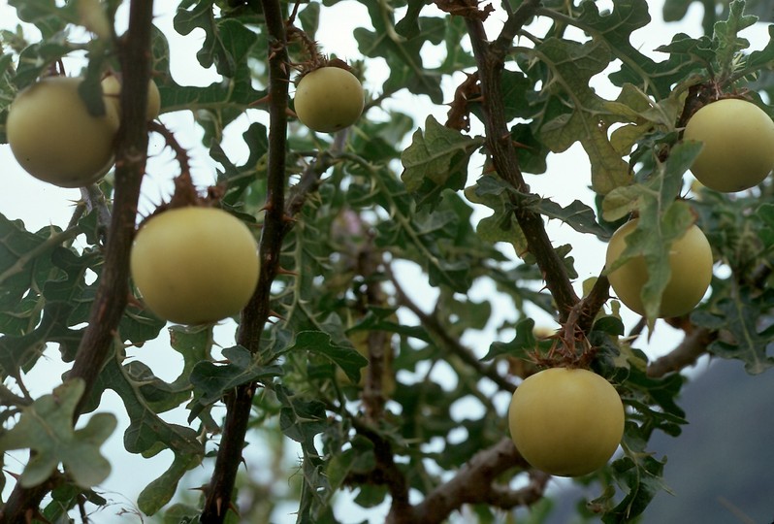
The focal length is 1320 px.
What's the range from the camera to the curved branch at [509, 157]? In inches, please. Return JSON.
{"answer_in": 27.9}
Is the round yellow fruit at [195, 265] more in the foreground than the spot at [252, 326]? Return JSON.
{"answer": true}
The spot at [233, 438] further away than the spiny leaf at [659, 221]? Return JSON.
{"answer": true}
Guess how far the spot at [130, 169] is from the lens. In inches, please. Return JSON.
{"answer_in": 21.9}
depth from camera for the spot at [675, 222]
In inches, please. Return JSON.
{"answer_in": 22.5}
